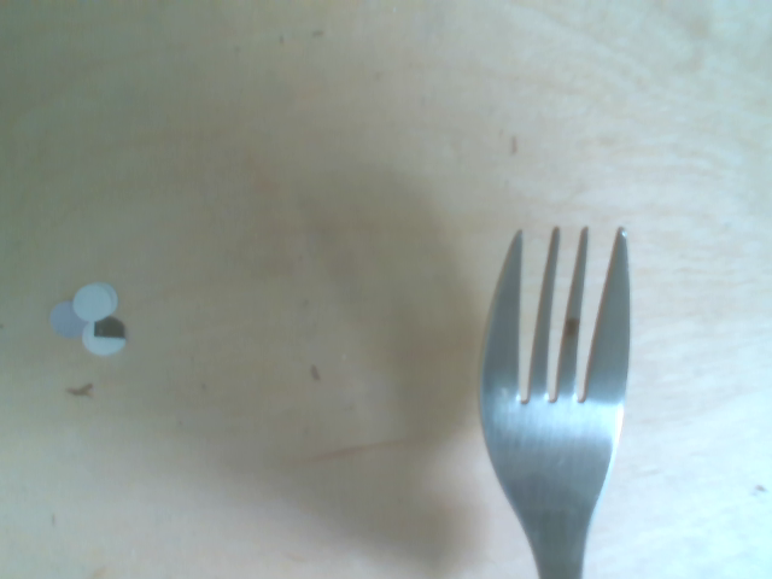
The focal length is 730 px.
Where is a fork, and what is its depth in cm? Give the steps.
Location: (550, 446)
Edges: (481, 396), (623, 406)
Apparent size = √((623 − 481)² + (406 − 396)²) = 142 px
Actual size ≈ 2.7 cm
Depth = focal length × actual size ÷ apparent size = 730 × 2.7 ÷ 142 = 13.9 cm
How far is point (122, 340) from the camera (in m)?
0.16
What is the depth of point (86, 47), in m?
0.16
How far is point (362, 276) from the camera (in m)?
0.16
